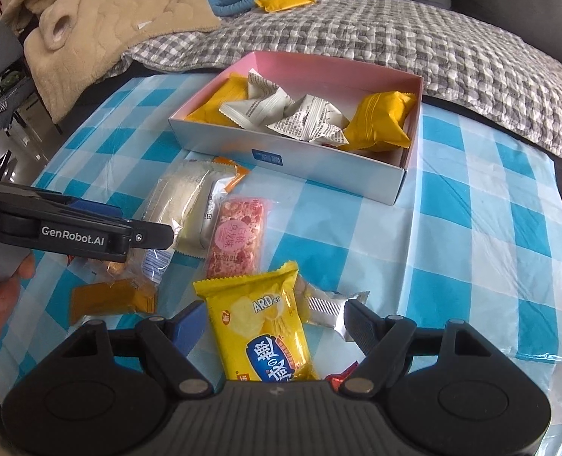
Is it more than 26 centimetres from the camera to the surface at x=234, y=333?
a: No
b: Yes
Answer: a
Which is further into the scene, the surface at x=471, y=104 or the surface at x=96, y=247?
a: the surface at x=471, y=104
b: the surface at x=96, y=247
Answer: a
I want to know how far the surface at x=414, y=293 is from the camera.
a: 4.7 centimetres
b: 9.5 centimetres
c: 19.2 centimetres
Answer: c
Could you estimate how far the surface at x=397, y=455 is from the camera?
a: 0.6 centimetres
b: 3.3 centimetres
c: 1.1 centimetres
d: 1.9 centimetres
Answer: b
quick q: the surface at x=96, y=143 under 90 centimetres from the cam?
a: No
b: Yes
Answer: b
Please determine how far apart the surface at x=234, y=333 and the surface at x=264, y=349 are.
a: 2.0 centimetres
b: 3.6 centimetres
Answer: a
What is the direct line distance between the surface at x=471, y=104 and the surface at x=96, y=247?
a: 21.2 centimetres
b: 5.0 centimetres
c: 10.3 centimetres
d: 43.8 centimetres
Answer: d
